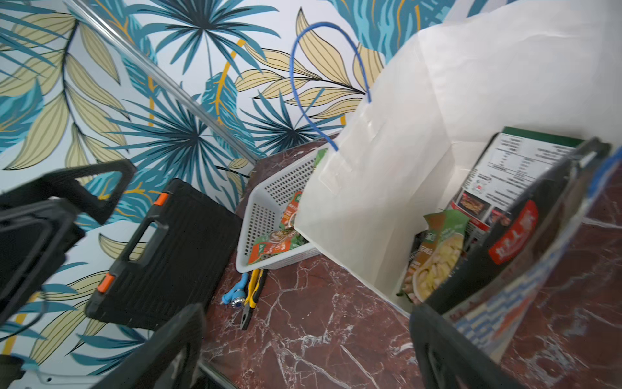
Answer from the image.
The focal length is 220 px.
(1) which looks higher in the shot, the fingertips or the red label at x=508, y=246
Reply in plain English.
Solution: The red label at x=508, y=246 is higher in the shot.
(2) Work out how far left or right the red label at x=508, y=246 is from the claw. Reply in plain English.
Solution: The lateral move that lines the hand up with the red label at x=508, y=246 is 5.7 inches right.
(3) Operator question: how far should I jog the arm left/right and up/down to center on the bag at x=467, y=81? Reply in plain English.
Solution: Pointing the fingers straight at the bag at x=467, y=81 calls for a shift of 8.3 inches right and 3.1 inches up.
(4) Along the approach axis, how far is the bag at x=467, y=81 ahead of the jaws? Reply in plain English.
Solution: Only counting the approach direction, the bag at x=467, y=81 is forward of the fingertip plane by 10.2 inches.
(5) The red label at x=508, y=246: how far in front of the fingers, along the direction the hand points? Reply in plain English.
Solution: Depth-wise, along the approach, the red label at x=508, y=246 lies in front of the fingers by 2.4 inches.
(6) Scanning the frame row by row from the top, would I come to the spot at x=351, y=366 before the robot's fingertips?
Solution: No.
